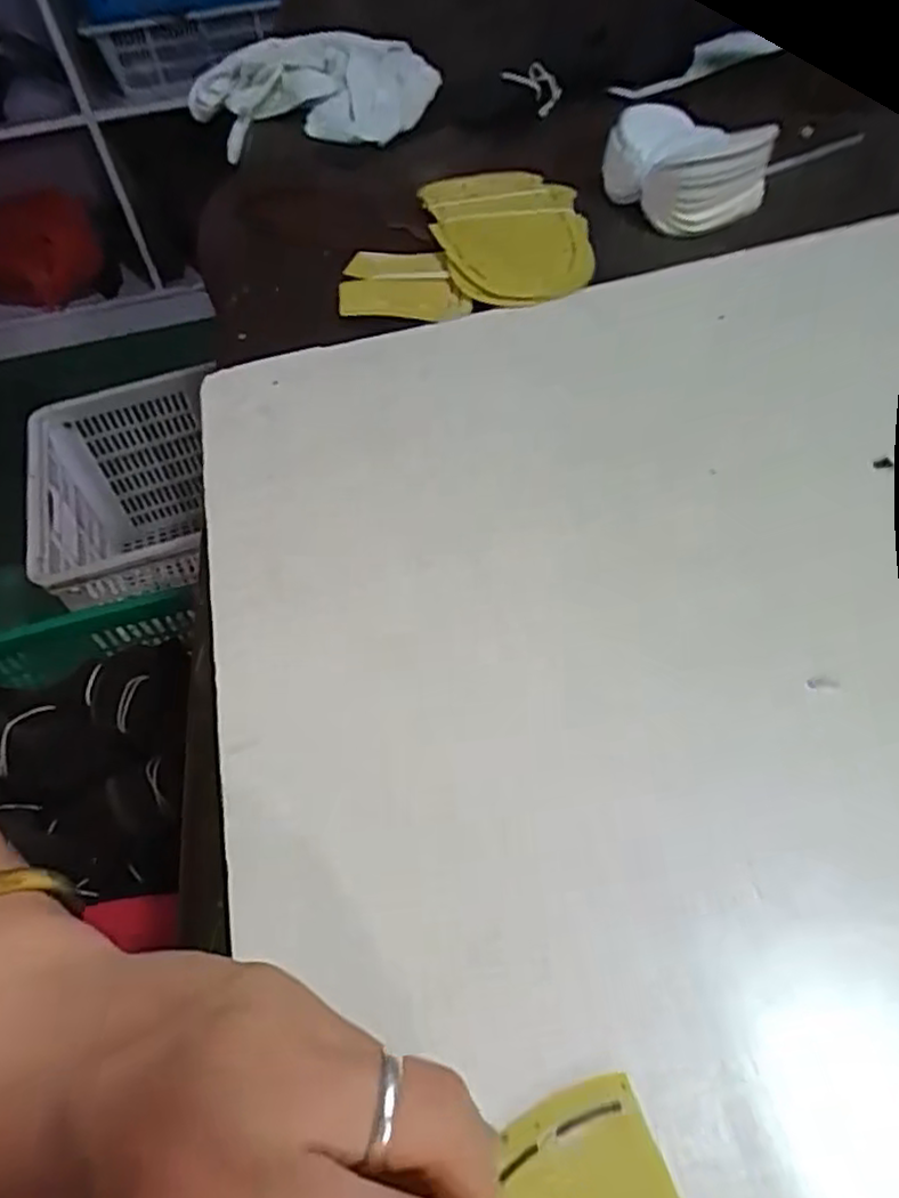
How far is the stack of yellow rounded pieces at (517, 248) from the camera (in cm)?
49.1
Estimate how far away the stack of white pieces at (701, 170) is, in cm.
50.1
